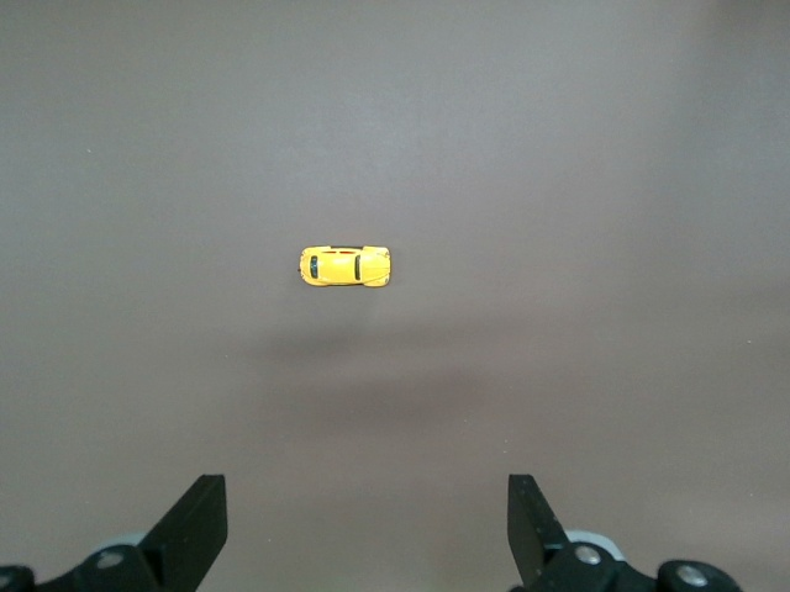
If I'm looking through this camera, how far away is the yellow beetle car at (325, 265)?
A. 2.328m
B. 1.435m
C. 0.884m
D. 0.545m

D. 0.545m

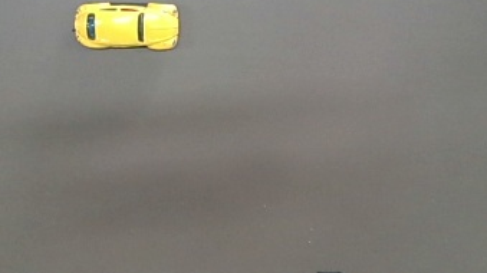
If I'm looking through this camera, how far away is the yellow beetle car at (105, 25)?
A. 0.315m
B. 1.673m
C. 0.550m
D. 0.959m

C. 0.550m

